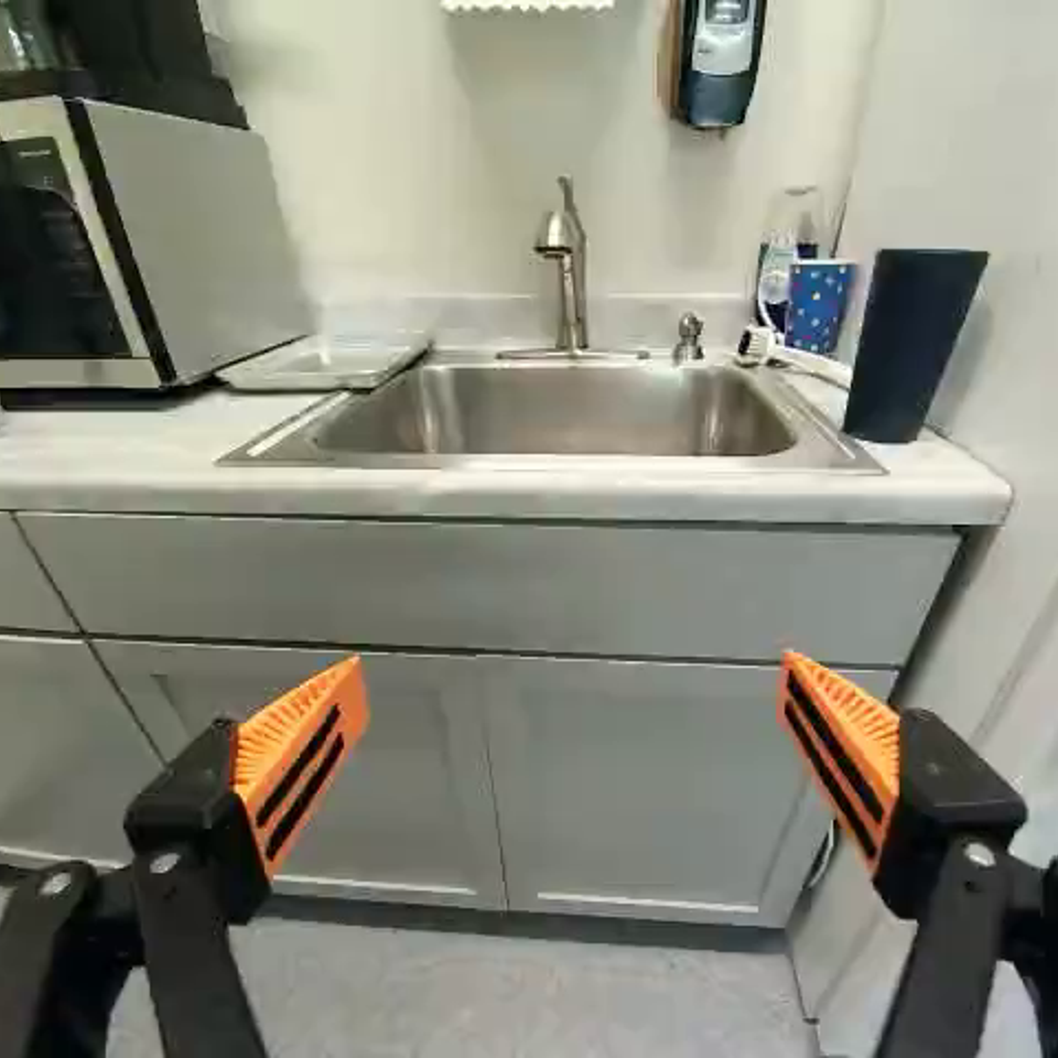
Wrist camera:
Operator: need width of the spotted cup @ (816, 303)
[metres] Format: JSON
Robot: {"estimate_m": 0.080}
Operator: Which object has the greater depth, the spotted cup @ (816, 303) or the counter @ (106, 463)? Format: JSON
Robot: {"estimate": "spotted cup"}
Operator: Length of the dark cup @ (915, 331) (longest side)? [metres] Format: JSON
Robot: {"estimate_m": 0.167}
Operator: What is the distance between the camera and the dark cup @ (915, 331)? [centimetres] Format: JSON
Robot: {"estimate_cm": 46.7}
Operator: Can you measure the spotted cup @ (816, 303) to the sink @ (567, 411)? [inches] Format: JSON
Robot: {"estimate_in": 15.9}
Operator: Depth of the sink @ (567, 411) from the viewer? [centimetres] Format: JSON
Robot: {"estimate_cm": 88.5}
